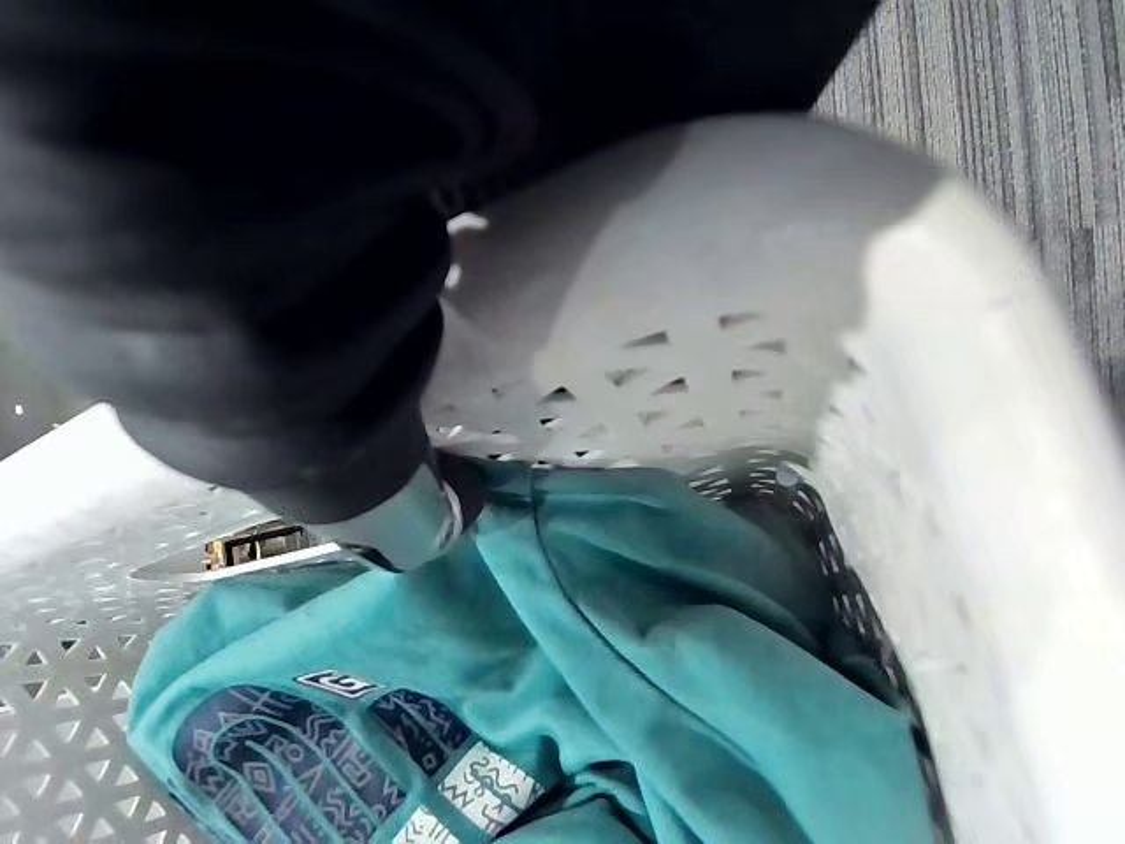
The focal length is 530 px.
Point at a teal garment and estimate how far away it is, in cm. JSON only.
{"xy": [607, 672], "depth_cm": 13.2}
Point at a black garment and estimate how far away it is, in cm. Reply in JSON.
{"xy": [232, 174], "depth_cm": 3.6}
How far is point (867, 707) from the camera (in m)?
0.129
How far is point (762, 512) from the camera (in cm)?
17.7
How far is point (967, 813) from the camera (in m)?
0.119
